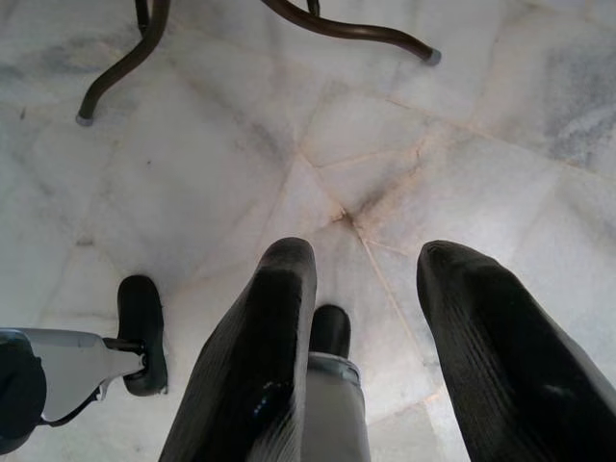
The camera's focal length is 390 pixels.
Looking through the camera, the spot at (374, 107) is about 26.2 inches away.
Looking through the camera, the spot at (413, 138) is about 25.9 inches away.
Looking through the camera, the spot at (337, 301) is about 25.2 inches away.
Looking through the camera, the spot at (218, 186) is about 26.4 inches away.
Looking through the camera, the spot at (431, 307) is about 3.6 inches away.
Looking through the camera, the spot at (89, 233) is about 26.8 inches away.
